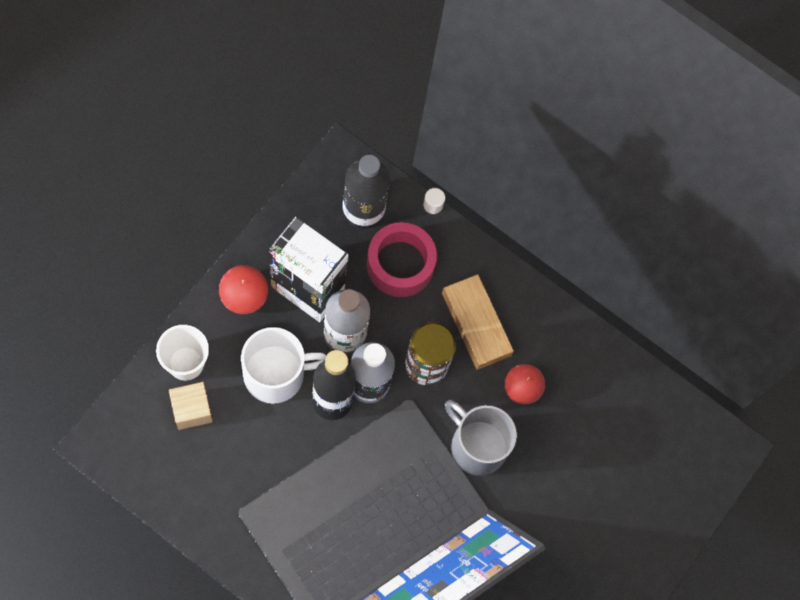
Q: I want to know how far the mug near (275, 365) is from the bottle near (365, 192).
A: 30 cm
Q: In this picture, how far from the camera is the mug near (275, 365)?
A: 224 cm
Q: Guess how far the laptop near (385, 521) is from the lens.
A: 217 cm
